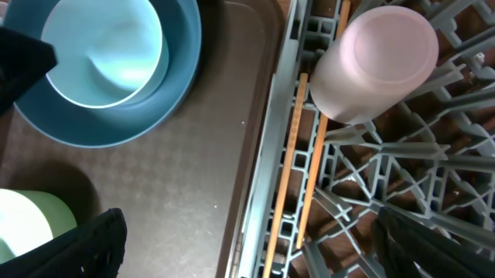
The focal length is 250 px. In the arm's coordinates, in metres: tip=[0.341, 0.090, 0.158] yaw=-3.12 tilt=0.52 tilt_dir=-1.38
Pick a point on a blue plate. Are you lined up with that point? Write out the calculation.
Blue plate: pixel (85, 127)
Where the gripper would land: (255, 200)
Gap right in the picture: about -0.178 m
Gap up in the picture: about 0.057 m
Picture right, in the arm's axes = (cos(yaw), sin(yaw)) = (cos(-3.12), sin(-3.12)) = (-1.000, -0.022)
Picture up, in the arm's axes = (-sin(yaw), cos(yaw)) = (0.022, -1.000)
Move = gap right * picture right + gap up * picture up = -0.178 * (-1.000, -0.022) + 0.057 * (0.022, -1.000) = (0.179, -0.053) m
Goal = tip + move = (0.341, 0.090) + (0.179, -0.053) = (0.520, 0.037) m
Distance to move = sqrt(0.179^2 + (-0.053)^2) = 0.187 m
Lined up (within 0.02 m)? 0.187 >= 0.02, so no
